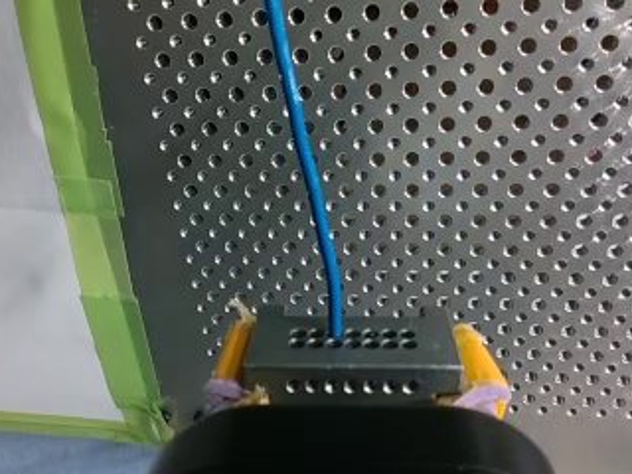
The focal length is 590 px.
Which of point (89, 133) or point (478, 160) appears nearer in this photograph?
point (478, 160)

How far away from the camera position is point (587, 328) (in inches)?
14.71

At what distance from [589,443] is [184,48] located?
1.234 ft

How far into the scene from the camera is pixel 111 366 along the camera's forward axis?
1.518ft

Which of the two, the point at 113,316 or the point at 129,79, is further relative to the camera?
the point at 113,316

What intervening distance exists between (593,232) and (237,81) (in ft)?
0.730

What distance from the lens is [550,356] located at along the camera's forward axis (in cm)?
38.9

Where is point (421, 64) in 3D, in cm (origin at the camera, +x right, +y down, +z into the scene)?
(5.6, -9.1, 31.5)

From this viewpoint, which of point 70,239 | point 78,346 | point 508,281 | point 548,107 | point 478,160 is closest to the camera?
point 548,107

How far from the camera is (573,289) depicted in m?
0.363

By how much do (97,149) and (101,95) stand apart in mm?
34

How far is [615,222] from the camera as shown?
340 mm

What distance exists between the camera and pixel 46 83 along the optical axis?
363mm

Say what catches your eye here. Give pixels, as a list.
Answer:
- blue cable (307, 157)
- black connector (350, 358)

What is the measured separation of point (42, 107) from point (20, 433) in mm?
317

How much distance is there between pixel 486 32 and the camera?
30.3 centimetres

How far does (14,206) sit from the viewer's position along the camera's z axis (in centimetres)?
41.1

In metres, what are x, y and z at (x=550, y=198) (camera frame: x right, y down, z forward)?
(0.135, -0.022, 0.337)
